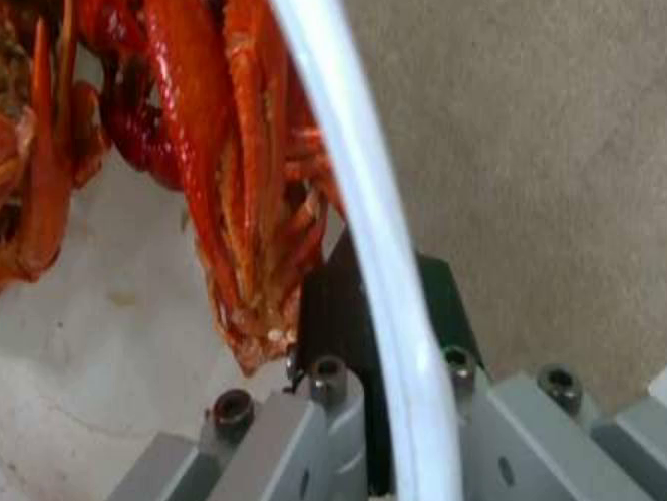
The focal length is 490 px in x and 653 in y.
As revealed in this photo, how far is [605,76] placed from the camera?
624 millimetres

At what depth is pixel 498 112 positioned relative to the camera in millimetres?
665

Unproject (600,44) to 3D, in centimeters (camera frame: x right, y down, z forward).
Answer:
(34.5, -19.9, 61.9)

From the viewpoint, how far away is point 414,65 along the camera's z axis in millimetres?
687

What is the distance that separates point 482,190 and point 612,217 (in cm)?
16.8

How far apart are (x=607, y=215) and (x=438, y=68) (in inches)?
10.59

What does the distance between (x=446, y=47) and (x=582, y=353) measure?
37.3cm

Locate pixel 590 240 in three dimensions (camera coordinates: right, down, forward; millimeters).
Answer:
(349, -10, 664)

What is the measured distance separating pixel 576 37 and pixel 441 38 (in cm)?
17.1

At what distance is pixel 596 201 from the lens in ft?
2.144

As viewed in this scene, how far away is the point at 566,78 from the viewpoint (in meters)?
0.636

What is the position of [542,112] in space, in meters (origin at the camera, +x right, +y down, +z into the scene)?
(0.281, -0.139, 0.651)

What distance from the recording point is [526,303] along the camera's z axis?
700mm

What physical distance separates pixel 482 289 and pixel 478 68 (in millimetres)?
235

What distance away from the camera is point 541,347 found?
70.9cm

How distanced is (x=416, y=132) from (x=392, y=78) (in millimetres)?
68

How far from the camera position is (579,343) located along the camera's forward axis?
0.694 m

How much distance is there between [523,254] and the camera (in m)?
0.688
